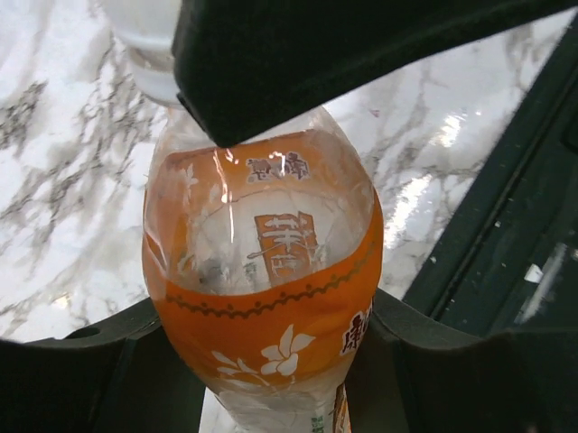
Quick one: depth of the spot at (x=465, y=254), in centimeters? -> 31.9 cm
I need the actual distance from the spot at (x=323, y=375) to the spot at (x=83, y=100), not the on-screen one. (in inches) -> 13.4 in
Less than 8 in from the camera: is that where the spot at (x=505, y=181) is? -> nope
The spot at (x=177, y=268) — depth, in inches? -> 2.8 in
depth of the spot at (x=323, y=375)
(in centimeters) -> 7.8 cm
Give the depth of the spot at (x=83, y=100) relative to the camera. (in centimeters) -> 31.7 cm
